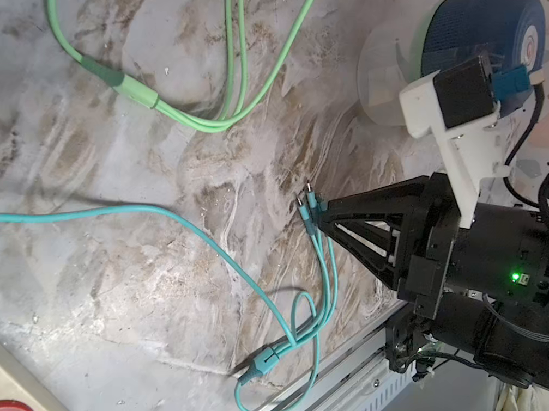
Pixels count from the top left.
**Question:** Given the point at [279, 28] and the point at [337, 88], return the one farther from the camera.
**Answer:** The point at [337, 88]

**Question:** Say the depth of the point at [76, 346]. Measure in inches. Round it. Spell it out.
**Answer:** Eight inches

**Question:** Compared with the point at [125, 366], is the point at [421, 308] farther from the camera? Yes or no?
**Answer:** Yes

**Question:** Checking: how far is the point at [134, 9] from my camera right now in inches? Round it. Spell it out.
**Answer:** Eight inches

